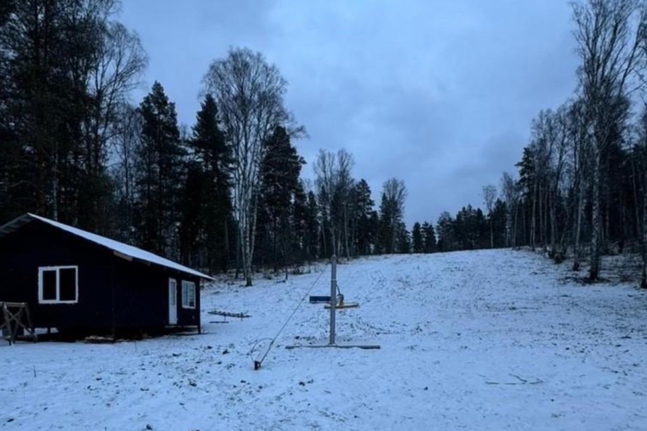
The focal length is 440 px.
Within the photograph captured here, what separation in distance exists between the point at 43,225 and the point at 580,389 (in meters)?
16.8

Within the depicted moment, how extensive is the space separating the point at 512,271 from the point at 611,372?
2581 cm

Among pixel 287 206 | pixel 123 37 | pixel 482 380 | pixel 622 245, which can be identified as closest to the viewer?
pixel 482 380

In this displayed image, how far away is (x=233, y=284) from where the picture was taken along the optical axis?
110ft

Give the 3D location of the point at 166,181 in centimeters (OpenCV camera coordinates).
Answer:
(-1317, -285, 3617)

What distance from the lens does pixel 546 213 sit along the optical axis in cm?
4630

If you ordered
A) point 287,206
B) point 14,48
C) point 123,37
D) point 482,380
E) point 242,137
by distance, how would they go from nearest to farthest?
1. point 482,380
2. point 14,48
3. point 123,37
4. point 242,137
5. point 287,206

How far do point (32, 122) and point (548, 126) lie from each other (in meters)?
39.9

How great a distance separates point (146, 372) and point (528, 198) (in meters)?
54.0

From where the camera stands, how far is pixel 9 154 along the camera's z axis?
1776 centimetres

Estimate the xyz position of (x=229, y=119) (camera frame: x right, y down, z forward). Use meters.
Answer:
(-6.78, -6.92, 31.18)

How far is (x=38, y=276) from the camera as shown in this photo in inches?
611

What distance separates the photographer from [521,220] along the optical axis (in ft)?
246

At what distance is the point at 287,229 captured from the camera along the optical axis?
41.8m

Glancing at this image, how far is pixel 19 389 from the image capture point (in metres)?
8.02

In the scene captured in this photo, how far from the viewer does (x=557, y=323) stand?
55.8 feet

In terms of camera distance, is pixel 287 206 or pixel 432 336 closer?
pixel 432 336

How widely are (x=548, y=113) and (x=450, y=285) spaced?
20407 mm

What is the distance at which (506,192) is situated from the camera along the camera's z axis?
210 ft

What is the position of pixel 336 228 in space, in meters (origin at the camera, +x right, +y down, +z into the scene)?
(1.73, 1.74, 61.11)

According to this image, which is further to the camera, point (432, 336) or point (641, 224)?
point (641, 224)

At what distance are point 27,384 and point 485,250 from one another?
164ft

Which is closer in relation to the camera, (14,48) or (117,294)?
(117,294)
